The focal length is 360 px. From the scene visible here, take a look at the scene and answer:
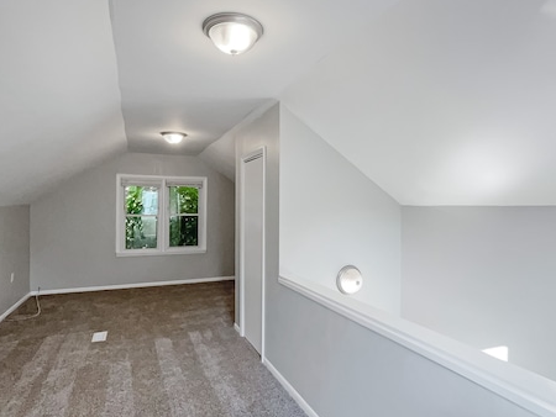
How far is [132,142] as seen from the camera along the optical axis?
480 centimetres

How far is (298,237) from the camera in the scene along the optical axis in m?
2.89

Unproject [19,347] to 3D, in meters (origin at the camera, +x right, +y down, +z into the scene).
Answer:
(-2.48, 1.34, 3.45)

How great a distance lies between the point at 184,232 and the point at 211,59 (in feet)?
15.0

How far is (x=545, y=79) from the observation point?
1.44 metres

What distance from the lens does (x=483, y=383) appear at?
3.82ft

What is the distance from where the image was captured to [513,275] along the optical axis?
8.02 ft

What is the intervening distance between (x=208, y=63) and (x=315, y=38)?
2.30 feet

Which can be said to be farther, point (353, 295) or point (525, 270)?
point (353, 295)

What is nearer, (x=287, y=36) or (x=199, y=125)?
(x=287, y=36)

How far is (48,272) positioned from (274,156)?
4470mm

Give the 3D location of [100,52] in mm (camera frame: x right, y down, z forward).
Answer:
(-953, -837, 1996)

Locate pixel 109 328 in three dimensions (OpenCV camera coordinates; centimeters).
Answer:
(-188, 135, 401)

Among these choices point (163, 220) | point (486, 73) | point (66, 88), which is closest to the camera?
point (486, 73)

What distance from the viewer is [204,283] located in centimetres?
623

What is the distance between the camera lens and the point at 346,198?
3095 millimetres

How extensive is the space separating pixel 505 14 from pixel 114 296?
555 centimetres

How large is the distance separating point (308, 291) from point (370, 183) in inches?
51.0

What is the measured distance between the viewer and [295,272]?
2.88 metres

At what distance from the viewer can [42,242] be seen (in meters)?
5.42

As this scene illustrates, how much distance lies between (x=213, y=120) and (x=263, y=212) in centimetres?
109

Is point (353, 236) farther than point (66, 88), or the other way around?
point (353, 236)

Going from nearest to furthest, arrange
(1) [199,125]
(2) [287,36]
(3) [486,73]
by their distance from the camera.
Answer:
1. (3) [486,73]
2. (2) [287,36]
3. (1) [199,125]
